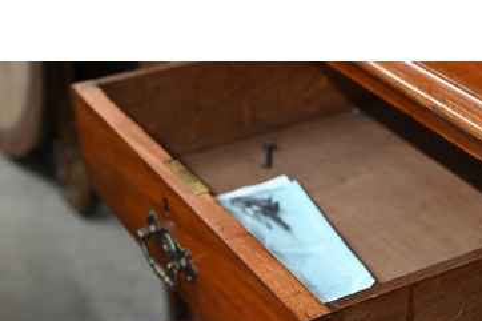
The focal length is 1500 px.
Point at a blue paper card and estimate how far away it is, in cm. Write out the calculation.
Position in the image: (298, 236)
Opposite edges: (244, 187), (362, 289)
Size in pixels = √((362 - 244)² + (289 - 187)²) = 156 px
Real size ≈ 16.4 cm
Depth = focal length × real size / size in pixels = 1500 × 16.4 / 156 = 157.7 cm
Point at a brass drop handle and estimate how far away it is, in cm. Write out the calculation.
Position in the image: (171, 253)
Opposite edges: (148, 213), (191, 283)
Size in pixels = √((191 - 148)² + (283 - 213)²) = 82 px
Real size ≈ 8.4 cm
Depth = focal length × real size / size in pixels = 1500 × 8.4 / 82 = 153.7 cm
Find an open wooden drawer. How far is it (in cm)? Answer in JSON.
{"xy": [378, 207], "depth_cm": 163.5}
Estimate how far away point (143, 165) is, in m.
1.538
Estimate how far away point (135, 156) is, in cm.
155.3
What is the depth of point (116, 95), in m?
1.672
